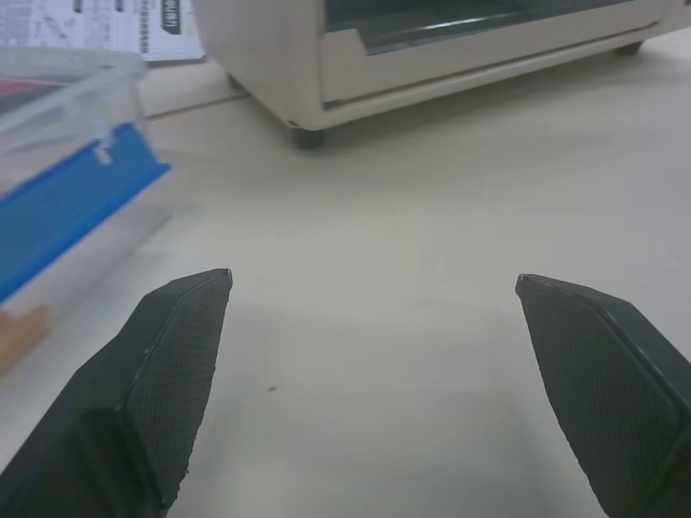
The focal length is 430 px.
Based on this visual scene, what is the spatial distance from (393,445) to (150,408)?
57 millimetres

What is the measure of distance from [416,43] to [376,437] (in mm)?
170

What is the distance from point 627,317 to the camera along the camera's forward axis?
70 millimetres

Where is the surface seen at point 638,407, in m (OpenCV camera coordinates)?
(0.043, 0.022, 0.062)

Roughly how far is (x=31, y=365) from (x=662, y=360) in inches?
5.87

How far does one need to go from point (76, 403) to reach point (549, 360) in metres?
0.08

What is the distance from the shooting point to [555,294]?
86 millimetres

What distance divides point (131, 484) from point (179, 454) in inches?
0.40

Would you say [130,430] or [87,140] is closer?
[130,430]

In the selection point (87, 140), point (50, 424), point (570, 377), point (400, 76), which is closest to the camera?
point (50, 424)

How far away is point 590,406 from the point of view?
0.07 m

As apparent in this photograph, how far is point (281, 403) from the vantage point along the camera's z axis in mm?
102

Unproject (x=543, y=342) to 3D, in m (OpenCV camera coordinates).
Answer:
(0.041, 0.017, 0.089)

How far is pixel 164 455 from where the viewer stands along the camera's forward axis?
0.213ft

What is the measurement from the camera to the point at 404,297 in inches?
5.23

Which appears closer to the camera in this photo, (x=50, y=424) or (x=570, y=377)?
(x=50, y=424)

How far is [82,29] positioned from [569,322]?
0.43 m

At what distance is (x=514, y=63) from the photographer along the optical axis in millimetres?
222

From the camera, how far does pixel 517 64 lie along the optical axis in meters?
0.22

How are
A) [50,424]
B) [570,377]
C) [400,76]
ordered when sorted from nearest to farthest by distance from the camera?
[50,424] → [570,377] → [400,76]

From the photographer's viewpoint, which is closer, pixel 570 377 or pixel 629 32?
pixel 570 377

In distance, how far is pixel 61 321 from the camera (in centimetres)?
13.3

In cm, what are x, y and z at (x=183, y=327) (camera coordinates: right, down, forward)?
(-2.8, 1.2, 7.3)
